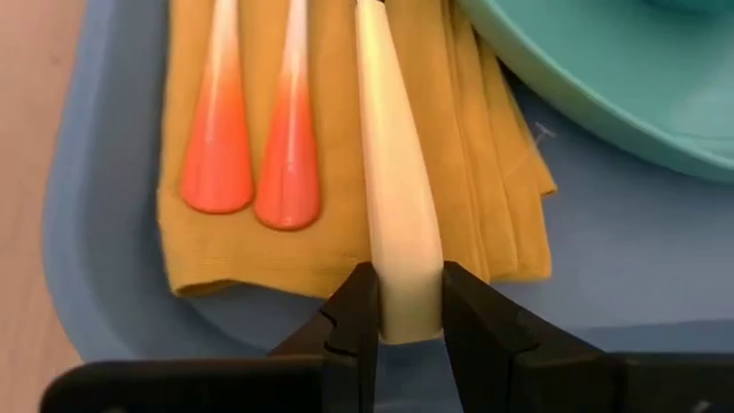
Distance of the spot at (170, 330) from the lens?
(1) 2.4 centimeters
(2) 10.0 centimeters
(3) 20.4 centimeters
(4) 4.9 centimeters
(2) 10.0 centimeters
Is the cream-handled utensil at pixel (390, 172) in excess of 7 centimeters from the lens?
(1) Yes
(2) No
(1) Yes
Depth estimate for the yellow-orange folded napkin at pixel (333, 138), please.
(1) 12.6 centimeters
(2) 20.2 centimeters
(1) 12.6 centimeters
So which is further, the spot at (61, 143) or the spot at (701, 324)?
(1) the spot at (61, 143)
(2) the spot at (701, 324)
(2) the spot at (701, 324)
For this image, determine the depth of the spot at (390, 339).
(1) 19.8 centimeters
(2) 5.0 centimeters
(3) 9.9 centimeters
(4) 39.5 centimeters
(3) 9.9 centimeters
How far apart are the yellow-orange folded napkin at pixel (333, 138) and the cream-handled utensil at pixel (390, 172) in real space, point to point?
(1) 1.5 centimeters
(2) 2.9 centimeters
(2) 2.9 centimeters
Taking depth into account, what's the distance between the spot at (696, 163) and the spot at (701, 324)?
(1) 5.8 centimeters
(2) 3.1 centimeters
(1) 5.8 centimeters
